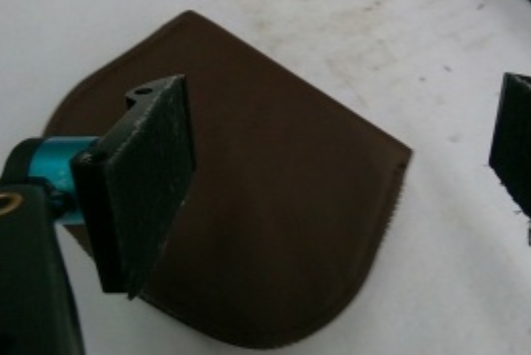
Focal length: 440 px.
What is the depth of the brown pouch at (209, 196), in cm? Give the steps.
Actual size ≈ 9.9 cm
Edges: (145, 297), (289, 73)
Apparent size = √((289 − 145)² + (297 − 73)²) = 266 px
Distance from the camera = focal length × actual size ÷ apparent size = 440 × 9.9 ÷ 266 = 16.4 cm
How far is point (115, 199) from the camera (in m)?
0.07
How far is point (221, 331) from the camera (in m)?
0.13
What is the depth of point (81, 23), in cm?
18.4
